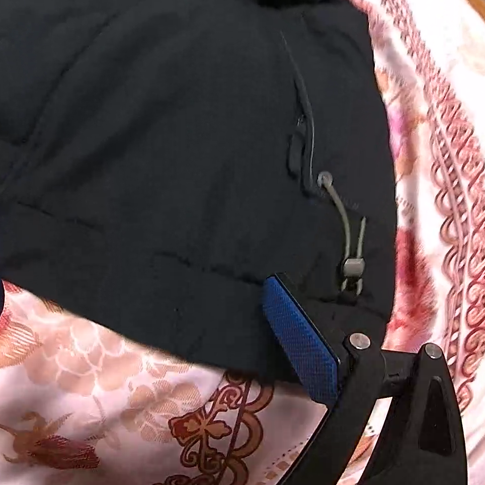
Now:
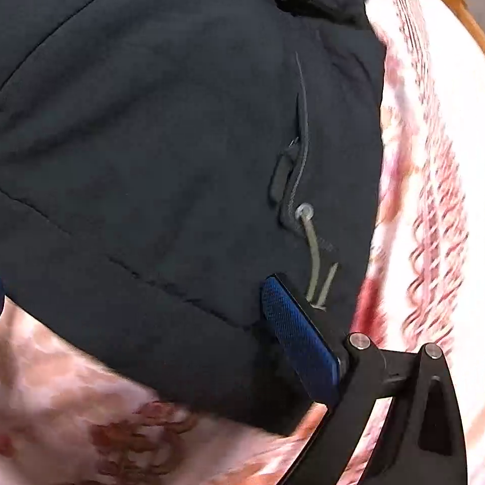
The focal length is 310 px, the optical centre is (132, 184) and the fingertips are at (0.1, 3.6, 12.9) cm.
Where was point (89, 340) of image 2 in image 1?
[154, 335]
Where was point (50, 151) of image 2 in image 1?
[88, 172]
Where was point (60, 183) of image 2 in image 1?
[101, 201]
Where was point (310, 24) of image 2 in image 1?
[292, 12]
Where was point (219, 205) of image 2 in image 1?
[245, 187]
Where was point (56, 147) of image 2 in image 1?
[92, 167]
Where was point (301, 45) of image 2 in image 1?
[287, 33]
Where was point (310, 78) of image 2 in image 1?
[302, 62]
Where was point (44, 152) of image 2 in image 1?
[82, 174]
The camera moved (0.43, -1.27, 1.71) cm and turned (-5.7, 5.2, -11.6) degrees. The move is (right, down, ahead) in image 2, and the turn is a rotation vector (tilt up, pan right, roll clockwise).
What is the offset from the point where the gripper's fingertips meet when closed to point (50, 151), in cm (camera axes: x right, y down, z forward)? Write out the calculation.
Same point in image 1: (88, 172)
Lens distortion: small
Without the rotation = (88, 172) rotated by (5.7, -5.2, 11.6) degrees = (65, 129)
Shift in y = 129 - 151 = -22 px
Pixels from centre = 129 - 184 = -55 px
Depth = (focal length × move down - pixels from centre × move ahead) / shift = (310 × (-1.27) - (-55) × 1.71) / (-22) = (-393.7 - (-94.05)) / (-22) = -299.65 / (-22) = 13.6 cm
Right of the camera = (x - centre x) × depth / focal length = (50 - 132) × 13.6 / 310 = -3.6 cm
Down from the camera = (y - centre y) × depth / focal length = (151 - 184) × 13.6 / 310 = -1.4 cm
Offset = (right, down, depth) - fingertips = (-3.6, -1.4, 13.6) - (0.1, 3.6, 12.9) = (-3.7, -5.0, 0.7) cm
Would closing now pinch that exact spot? no
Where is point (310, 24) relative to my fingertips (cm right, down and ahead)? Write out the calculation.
Same point in image 1: (292, 12)
Lens distortion: too large to triangulate
Estimated depth ≈ 22.7 cm
Right of the camera ≈ 16.8 cm
Down from the camera ≈ -15.1 cm
Offset = (right, down, depth) - fingertips = (16.8, -15.1, 22.7) - (0.1, 3.6, 12.9) = (16.7, -18.7, 9.8) cm
Would closing now pinch that exact spot? no
